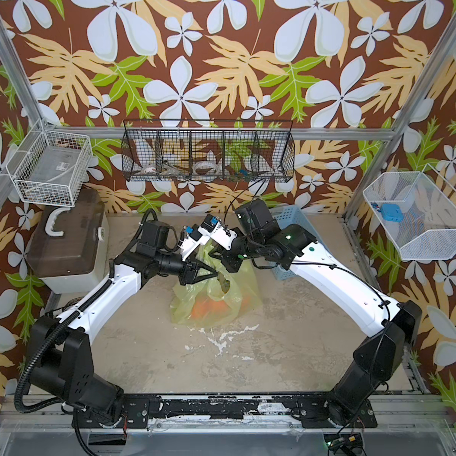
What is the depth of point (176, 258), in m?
0.70
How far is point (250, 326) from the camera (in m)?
0.92
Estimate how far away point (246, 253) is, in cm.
63.8
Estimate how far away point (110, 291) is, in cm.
52.7
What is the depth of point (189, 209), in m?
1.26
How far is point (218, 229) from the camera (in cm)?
64.9
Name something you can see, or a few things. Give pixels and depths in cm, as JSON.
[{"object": "black wire basket", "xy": [192, 151], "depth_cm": 98.8}]
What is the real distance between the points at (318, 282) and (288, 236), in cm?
10.1
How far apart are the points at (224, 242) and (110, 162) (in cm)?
64.1
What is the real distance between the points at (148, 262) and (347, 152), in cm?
86.3
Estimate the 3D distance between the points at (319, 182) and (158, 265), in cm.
81.2
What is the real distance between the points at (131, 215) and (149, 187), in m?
0.19
